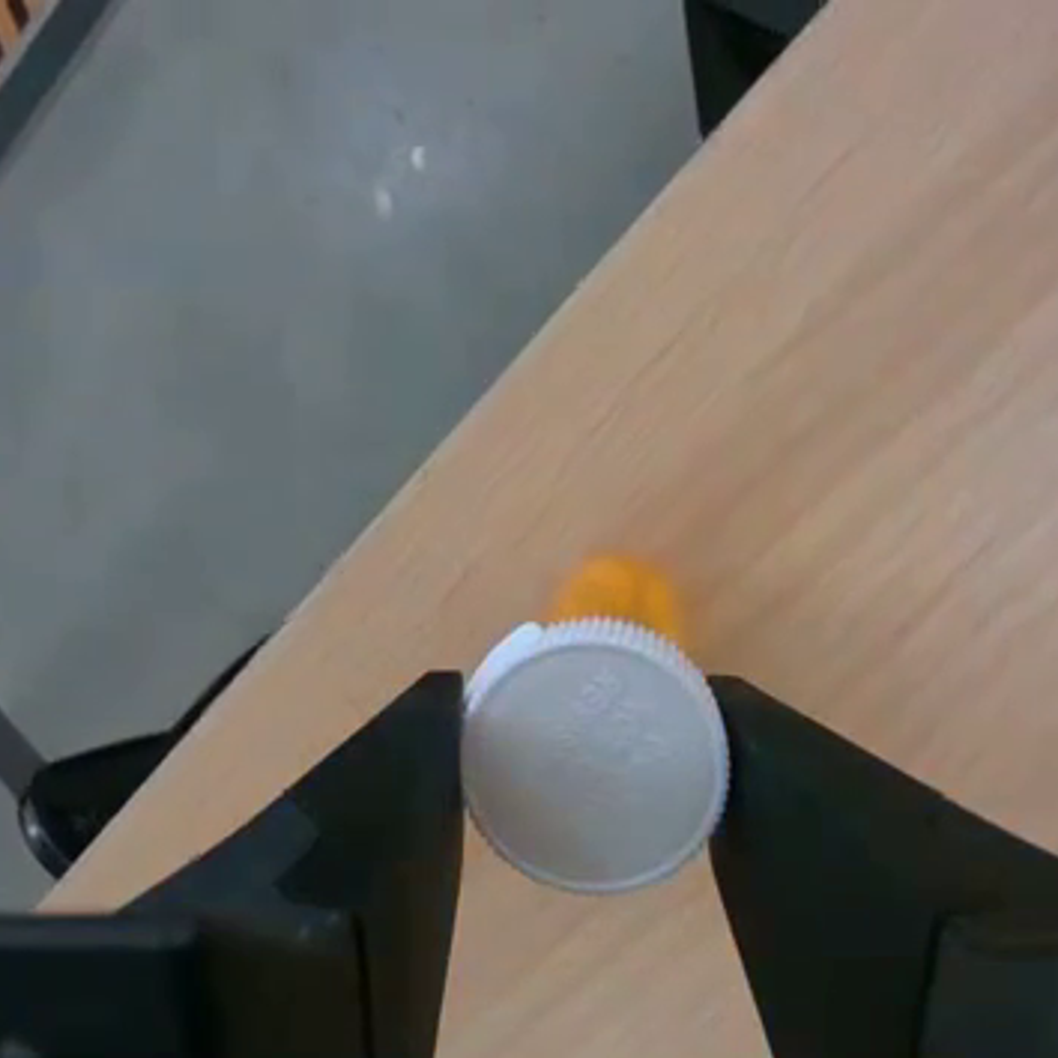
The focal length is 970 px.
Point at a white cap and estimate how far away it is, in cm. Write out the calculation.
Pixel: (596, 757)
Opposite edges: (596, 620), (596, 892)
Apparent size = 892 - 620 = 272 px
Real size ≈ 2.6 cm
Distance from the camera = focal length × real size / apparent size = 970 × 2.6 / 272 = 9.3 cm
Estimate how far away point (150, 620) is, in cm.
127.0
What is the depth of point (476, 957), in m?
0.161
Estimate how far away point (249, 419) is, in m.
1.236
